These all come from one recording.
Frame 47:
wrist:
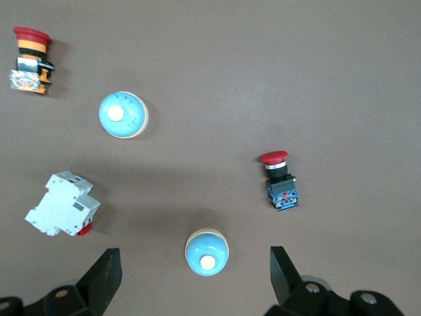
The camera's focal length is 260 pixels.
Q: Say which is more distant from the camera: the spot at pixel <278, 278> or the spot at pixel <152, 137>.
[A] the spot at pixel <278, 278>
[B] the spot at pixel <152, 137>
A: B
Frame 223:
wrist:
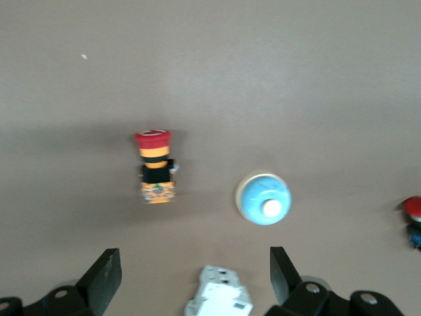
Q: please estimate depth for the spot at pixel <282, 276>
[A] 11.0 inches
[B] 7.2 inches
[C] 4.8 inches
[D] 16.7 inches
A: C
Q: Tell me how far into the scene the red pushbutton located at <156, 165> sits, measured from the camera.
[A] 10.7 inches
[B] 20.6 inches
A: A
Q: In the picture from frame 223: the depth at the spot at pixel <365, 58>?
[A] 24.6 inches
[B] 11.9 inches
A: B
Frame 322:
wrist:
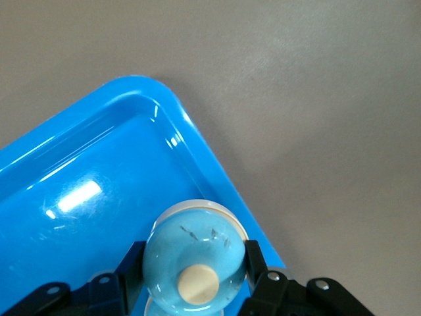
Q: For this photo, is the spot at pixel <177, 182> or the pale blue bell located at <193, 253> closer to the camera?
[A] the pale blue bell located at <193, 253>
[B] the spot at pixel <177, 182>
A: A
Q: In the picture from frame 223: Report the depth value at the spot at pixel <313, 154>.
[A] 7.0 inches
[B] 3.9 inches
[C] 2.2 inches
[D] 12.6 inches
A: D
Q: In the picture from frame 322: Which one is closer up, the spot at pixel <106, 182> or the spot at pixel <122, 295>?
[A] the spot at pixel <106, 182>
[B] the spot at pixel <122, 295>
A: B
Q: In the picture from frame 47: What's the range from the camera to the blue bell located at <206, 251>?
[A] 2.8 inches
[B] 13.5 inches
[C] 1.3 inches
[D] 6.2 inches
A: B
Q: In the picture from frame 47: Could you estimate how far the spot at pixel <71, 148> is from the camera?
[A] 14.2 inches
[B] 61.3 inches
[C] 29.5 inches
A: A
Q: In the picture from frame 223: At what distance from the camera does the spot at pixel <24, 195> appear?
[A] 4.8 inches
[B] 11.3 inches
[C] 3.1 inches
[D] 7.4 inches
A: B
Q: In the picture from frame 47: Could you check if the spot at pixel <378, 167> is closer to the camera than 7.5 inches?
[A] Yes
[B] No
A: B
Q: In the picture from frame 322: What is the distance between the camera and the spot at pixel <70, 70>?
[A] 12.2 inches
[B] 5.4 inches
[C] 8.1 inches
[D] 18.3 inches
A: C
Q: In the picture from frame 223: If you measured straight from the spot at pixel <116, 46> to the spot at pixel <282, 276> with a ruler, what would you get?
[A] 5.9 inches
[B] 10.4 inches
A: B
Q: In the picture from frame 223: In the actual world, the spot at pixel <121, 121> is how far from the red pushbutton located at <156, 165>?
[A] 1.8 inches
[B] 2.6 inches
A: B
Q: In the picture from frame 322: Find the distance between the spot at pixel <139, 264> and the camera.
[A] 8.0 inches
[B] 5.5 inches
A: B
